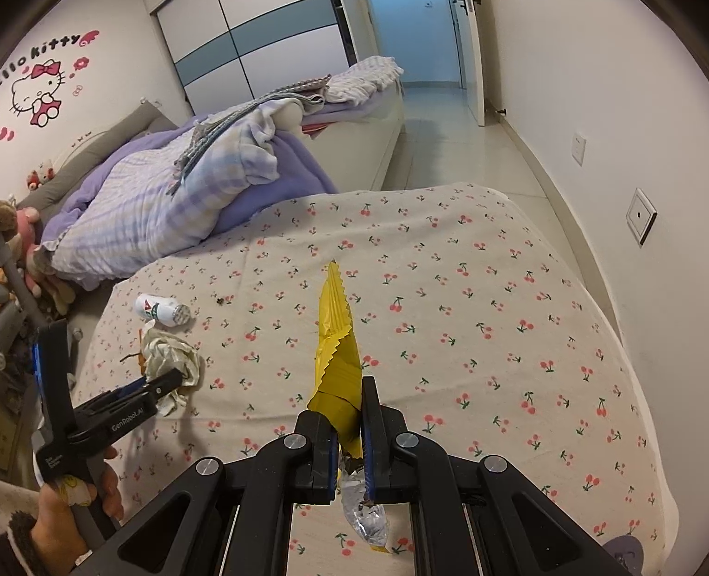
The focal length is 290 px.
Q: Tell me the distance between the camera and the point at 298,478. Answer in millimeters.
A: 61
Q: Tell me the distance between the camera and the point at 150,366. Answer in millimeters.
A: 222
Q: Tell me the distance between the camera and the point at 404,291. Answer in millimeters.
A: 287
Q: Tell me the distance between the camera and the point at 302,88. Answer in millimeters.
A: 398
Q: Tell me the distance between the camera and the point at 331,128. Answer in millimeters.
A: 537
